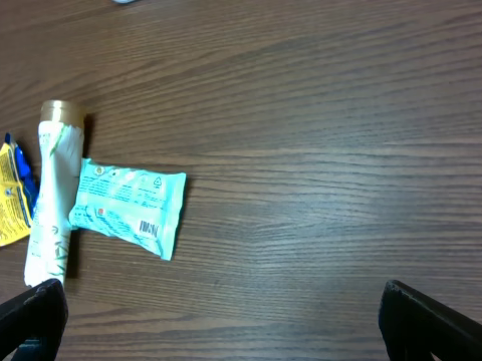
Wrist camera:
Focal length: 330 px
Give the lateral move that would center the gripper on the packet located at x=129, y=199. Give it in inches. Answer in JSON. Use signs: + is left.
=> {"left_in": 3.8}
How far forward, along the gripper's axis, is the packet located at x=129, y=199 from the tips of the jaws, in inches? Answer in JSON.
=> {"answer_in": 8.8}
